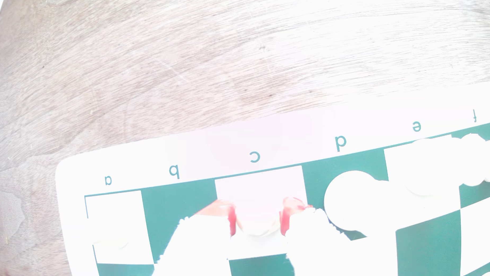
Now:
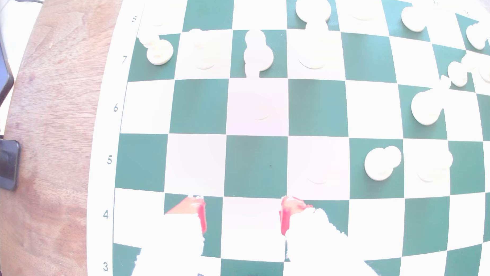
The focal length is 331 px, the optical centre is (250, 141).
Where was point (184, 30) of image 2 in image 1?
[155, 258]
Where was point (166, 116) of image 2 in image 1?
out of view
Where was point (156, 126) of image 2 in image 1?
out of view
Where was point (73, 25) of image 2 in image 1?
[17, 217]
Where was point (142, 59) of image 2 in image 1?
out of view
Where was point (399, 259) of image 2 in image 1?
out of view
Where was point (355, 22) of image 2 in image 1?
[415, 202]
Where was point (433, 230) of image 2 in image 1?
out of view
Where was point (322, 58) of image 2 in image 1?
out of view
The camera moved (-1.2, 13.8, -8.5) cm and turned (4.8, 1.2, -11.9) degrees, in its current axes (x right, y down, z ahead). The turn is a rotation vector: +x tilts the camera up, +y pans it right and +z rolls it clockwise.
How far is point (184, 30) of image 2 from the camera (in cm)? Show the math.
In image 1: (155, 258)
Lens distortion: too large to triangulate
Depth ≈ 22.3 cm
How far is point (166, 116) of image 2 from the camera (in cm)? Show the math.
In image 1: out of view, so can't triangulate
Depth ≈ 20.9 cm
